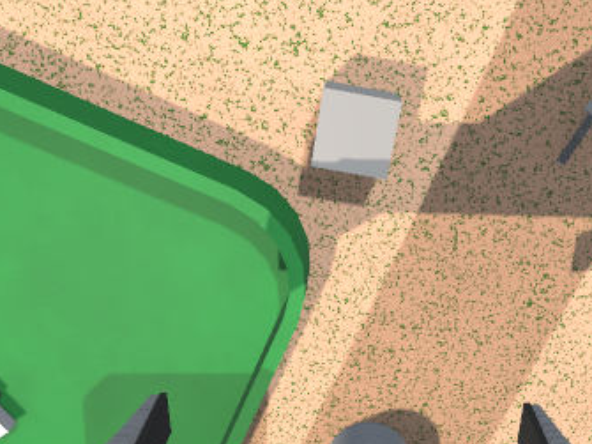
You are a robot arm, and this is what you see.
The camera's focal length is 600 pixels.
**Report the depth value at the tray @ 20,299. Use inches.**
About 8.7 in.

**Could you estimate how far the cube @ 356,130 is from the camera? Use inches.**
Depth: 6.8 in.

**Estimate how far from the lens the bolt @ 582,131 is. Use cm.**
Roughly 18.4 cm.

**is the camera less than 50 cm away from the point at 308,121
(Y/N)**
Y

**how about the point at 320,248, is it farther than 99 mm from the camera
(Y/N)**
Y

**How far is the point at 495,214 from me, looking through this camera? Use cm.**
About 19.9 cm.

